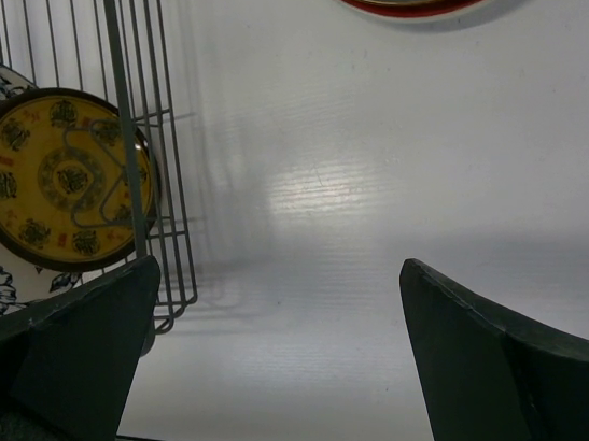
<question>Range to the point at (x=577, y=176)?
a. 0.283 metres
b. 0.186 metres
c. 0.431 metres
d. 0.657 metres</question>
<answer>a</answer>
<question>If I drew a straight line from the point at (x=398, y=173) to the point at (x=338, y=175), how long would it be?
a. 0.048 metres
b. 0.025 metres
c. 0.013 metres</question>
<answer>a</answer>
<question>How much distance separates the camera from the point at (x=501, y=436)?
a. 0.036 metres
b. 0.053 metres
c. 0.077 metres
d. 0.112 metres</question>
<answer>c</answer>
